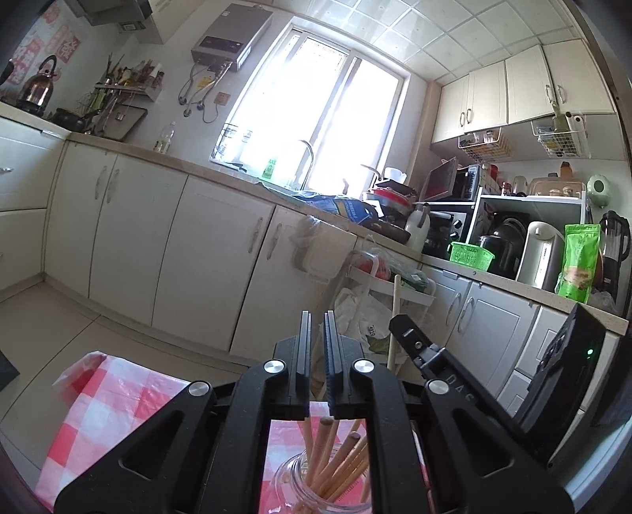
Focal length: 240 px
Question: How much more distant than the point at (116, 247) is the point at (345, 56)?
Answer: 71.5 cm

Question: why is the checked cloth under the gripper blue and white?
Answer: It's actually pink and white, not blue and white.

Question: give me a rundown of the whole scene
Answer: It's a kitchen with white cabinets running along the walls and a bright window above the counter. The counter holds a green basket, a green bag and various appliances, with wire baskets hanging under the wall cabinets. In front, a black two-jaw gripper is over a clear jar of wooden sticks, by a pink and white checked cloth.

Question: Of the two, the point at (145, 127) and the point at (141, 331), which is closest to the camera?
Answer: the point at (141, 331)

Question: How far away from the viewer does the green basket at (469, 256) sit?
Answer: 85.1 cm

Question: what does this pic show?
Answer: A black gripper above a jar of wooden sticks in a kitchen with white cabinets.

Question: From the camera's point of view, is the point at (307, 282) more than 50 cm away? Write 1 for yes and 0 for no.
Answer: 1

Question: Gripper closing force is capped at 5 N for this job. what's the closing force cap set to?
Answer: It's capped at 5 N.

